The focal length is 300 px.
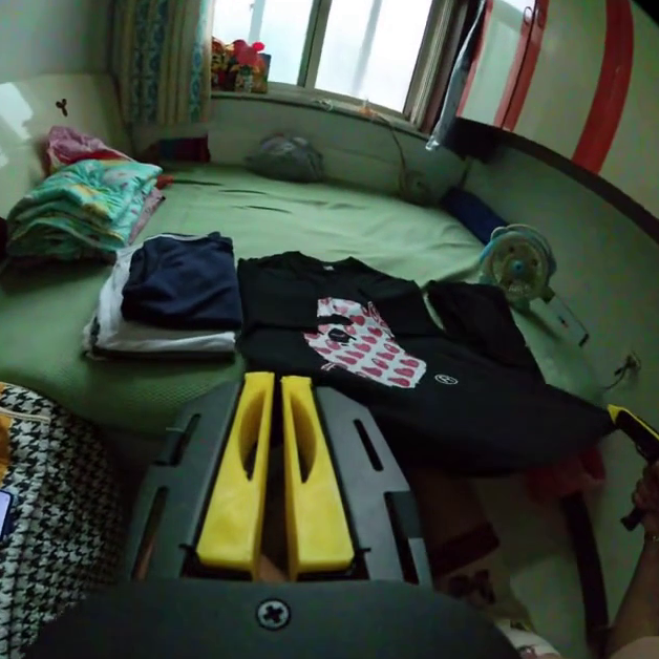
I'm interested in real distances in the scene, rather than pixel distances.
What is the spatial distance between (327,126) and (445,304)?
1.791m

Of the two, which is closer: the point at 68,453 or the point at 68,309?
the point at 68,453

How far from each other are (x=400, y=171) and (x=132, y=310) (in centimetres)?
236.6

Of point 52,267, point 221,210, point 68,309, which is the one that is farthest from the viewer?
point 221,210

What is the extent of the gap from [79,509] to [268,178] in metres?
2.031

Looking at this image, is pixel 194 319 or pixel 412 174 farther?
pixel 412 174

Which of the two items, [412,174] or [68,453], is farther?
[412,174]

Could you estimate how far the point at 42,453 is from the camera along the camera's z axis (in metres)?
0.373

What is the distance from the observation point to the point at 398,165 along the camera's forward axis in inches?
89.09

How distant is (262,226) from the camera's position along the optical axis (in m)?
1.245

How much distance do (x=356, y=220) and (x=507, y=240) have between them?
2.537 ft

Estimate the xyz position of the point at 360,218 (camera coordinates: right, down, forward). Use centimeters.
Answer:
(18.4, -62.5, 164.8)

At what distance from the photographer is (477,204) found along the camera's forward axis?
2.226m

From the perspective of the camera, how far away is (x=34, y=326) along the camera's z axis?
54.1 cm

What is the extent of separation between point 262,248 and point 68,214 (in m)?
0.697

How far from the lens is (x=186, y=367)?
618 millimetres

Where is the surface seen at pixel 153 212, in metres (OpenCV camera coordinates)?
(-0.780, -0.584, 1.186)

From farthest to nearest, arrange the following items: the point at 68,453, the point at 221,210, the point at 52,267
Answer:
the point at 221,210
the point at 52,267
the point at 68,453

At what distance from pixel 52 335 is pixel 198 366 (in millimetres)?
419

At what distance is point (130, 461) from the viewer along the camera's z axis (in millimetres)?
685

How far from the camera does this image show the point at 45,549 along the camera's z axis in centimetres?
28.5

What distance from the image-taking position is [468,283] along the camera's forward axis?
109.5cm

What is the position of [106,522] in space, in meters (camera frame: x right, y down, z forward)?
(-0.592, 0.496, 0.521)
